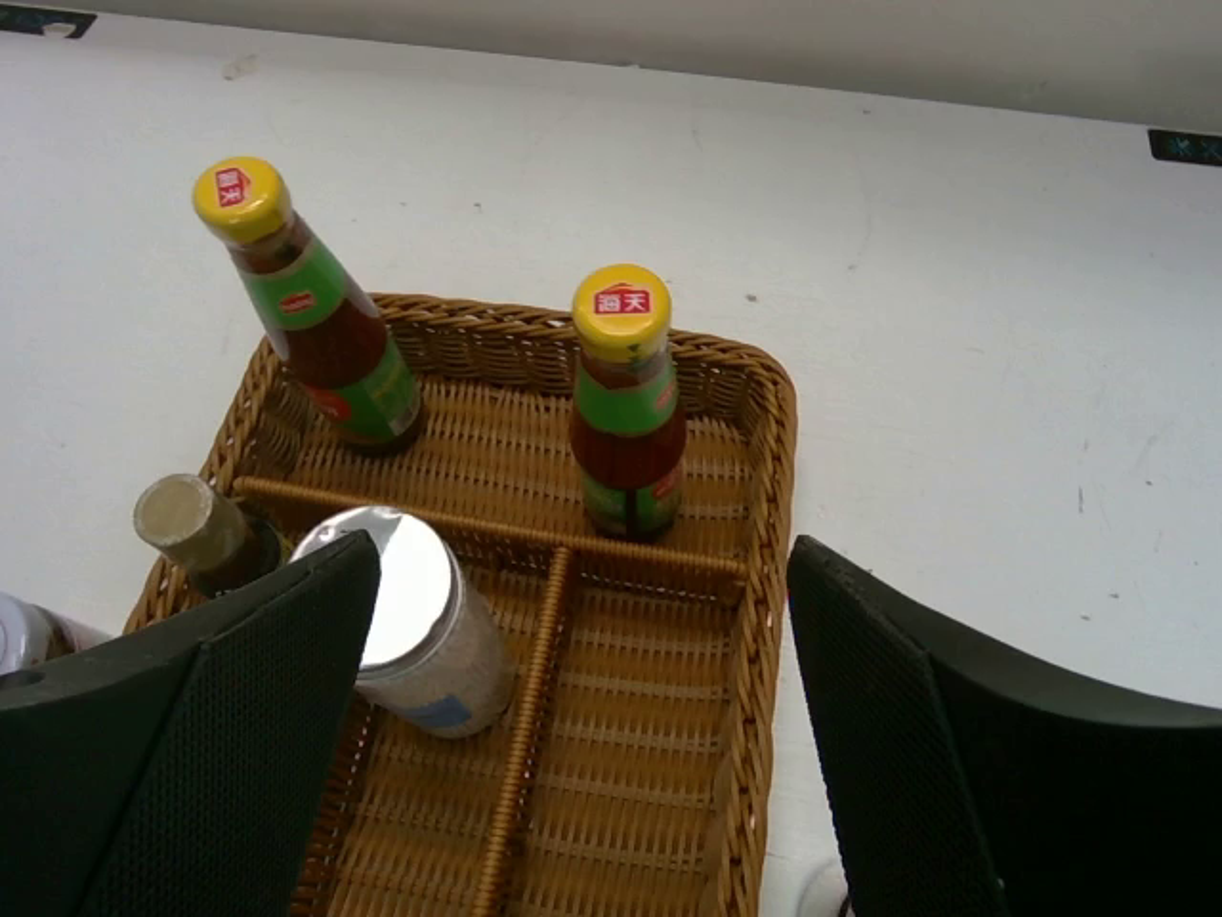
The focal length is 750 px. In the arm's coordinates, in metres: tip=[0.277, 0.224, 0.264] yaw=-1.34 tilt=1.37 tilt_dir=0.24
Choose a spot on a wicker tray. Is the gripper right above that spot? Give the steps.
Wicker tray: pixel (613, 797)
Spot straight below the gripper: (623, 736)
Gap right in the image ≈ -0.004 m
Gap up in the image ≈ -0.027 m
Image right, in the arm's axes = (cos(yaw), sin(yaw)) = (cos(-1.34), sin(-1.34)) = (0.229, -0.973)
Image up, in the arm's axes = (-sin(yaw), cos(yaw)) = (0.973, 0.229)
Move = gap right × image right + gap up × image up = -0.004 × (0.229, -0.973) + (-0.027) × (0.973, 0.229) = (-0.027, -0.002) m
Goal = tip + move = (0.277, 0.224) + (-0.027, -0.002) = (0.250, 0.222) m
Distance to move = √((-0.027)² + (-0.002)²) = 0.027 m
Lined up (within 0.02 m)? 0.027 ≥ 0.02, so no
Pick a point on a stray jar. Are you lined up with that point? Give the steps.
Stray jar: pixel (631, 428)
Spot straight below the gripper: (623, 736)
Gap right in the image ≈ 0.007 m
Gap up in the image ≈ 0.096 m
Image right, in the arm's axes = (cos(yaw), sin(yaw)) = (cos(-1.34), sin(-1.34)) = (0.229, -0.973)
Image up, in the arm's axes = (-sin(yaw), cos(yaw)) = (0.973, 0.229)
Move = gap right × image right + gap up × image up = 0.007 × (0.229, -0.973) + 0.096 × (0.973, 0.229) = (0.095, 0.015) m
Goal = tip + move = (0.277, 0.224) + (0.095, 0.015) = (0.372, 0.239) m
Distance to move = √(0.095² + 0.015²) = 0.096 m
Lined up (within 0.02 m)? 0.096 ≥ 0.02, so no
